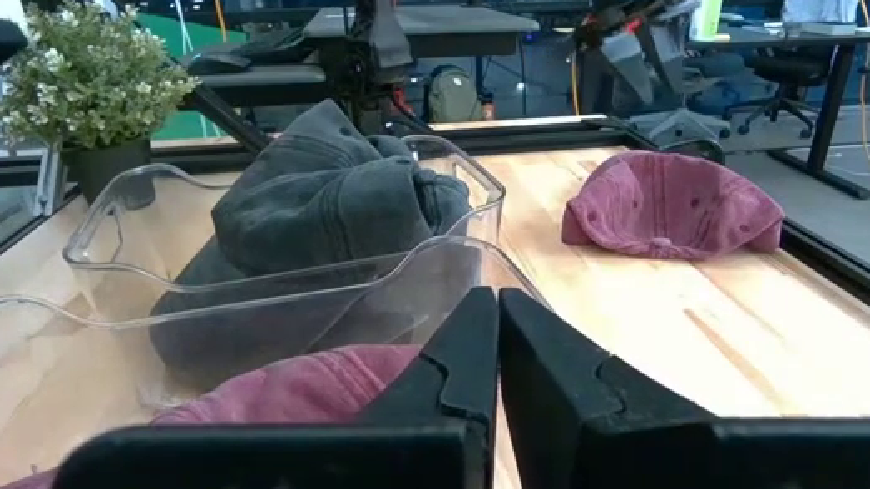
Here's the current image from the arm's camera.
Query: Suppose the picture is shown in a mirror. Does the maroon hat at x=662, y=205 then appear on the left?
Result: yes
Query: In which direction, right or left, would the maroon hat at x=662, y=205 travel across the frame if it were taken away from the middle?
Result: right
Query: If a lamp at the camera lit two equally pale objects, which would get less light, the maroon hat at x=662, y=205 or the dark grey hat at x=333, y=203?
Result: the maroon hat
